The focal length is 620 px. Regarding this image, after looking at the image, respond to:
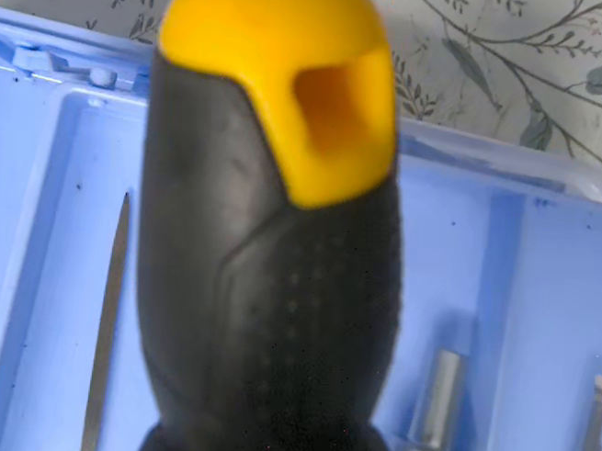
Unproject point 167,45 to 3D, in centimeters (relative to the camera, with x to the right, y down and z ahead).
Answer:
(-1.4, -1.8, 6.3)

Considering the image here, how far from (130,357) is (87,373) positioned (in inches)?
0.57

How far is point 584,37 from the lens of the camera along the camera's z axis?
12.50 inches

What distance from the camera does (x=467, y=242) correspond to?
200 millimetres

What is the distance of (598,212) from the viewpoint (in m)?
0.195

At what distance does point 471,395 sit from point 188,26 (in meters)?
0.161

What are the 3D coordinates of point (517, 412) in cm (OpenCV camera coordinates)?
(6.5, 5.1, 20.5)

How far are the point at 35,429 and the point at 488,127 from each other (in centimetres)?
23.4

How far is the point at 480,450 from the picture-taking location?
0.189 meters

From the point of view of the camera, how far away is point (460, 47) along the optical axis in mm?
309

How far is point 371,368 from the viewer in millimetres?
74

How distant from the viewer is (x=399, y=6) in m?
0.303

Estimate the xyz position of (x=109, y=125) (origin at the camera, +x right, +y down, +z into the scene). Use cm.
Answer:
(-6.8, -3.4, 21.3)

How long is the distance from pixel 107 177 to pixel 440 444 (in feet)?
0.431

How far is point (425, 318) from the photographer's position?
0.658 ft

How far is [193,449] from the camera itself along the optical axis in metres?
0.072
